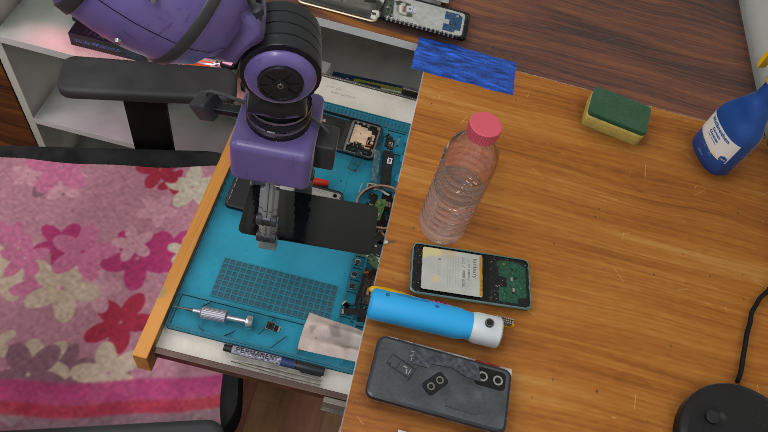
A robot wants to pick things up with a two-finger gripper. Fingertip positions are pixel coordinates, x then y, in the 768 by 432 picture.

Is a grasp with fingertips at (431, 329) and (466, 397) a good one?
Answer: No

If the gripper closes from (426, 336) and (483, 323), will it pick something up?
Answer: No

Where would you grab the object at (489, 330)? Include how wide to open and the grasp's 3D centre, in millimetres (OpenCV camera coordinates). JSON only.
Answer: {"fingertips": [[418, 291], [448, 356]], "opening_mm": 89, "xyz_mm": [59, 130, 775]}

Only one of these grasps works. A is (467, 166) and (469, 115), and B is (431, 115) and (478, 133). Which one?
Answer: A

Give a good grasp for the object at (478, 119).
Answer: [[454, 132], [502, 152]]

